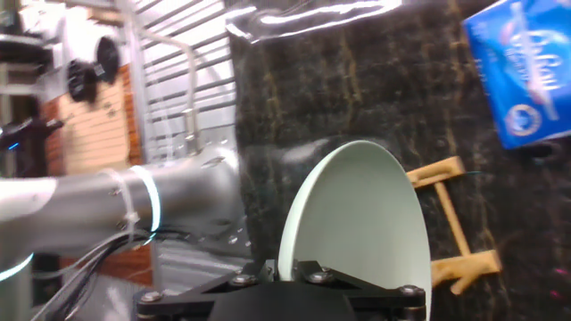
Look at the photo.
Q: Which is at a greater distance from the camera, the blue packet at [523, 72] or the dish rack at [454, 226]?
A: the dish rack
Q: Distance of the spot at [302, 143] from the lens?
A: roughly 24.2 inches
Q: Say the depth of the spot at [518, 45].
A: roughly 15.0 inches
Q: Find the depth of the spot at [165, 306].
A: roughly 4.7 inches
